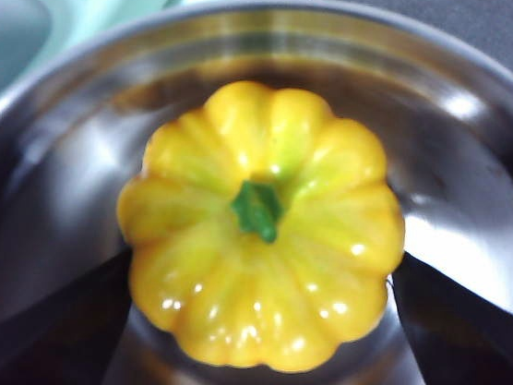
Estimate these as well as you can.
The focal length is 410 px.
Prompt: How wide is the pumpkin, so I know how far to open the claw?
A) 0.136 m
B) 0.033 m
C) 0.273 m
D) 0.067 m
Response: D

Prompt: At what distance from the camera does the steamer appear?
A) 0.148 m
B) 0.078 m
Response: A

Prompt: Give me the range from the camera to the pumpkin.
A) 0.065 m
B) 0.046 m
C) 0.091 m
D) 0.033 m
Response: C

